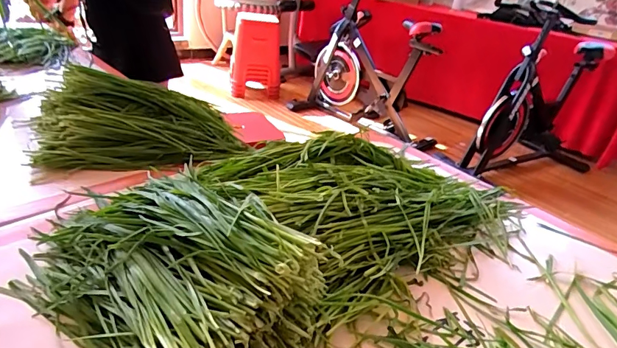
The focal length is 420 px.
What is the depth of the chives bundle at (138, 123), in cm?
72.2
